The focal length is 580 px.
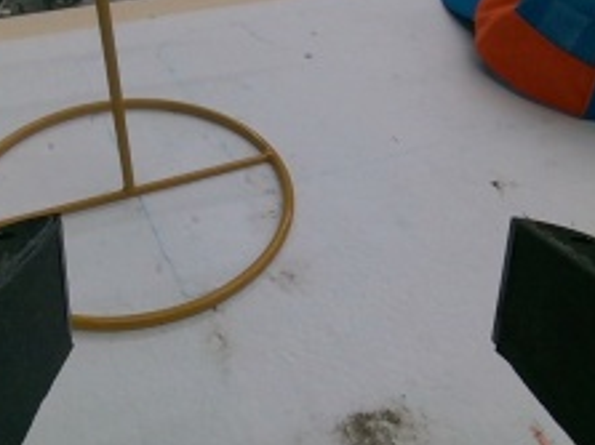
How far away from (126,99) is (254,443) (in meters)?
0.218

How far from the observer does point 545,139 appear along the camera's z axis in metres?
0.344

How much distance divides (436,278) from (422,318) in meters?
0.024

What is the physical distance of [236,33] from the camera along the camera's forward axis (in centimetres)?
41.3

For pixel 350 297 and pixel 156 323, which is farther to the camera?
pixel 350 297

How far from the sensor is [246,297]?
240mm

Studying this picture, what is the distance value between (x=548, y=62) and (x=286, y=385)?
26.1 cm

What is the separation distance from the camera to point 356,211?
28.5 cm

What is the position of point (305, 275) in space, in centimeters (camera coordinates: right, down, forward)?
(0.3, 2.3, 25.2)

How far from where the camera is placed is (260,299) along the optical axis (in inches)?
9.43

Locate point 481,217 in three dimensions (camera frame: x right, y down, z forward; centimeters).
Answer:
(8.7, -0.3, 29.1)

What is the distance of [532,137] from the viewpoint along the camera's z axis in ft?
1.130

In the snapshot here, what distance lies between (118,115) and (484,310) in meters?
0.173

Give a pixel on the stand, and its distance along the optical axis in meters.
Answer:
(129, 190), 0.273 meters

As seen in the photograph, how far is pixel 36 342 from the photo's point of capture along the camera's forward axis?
0.274 ft

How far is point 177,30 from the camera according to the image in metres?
0.411

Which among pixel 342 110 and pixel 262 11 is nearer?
pixel 342 110
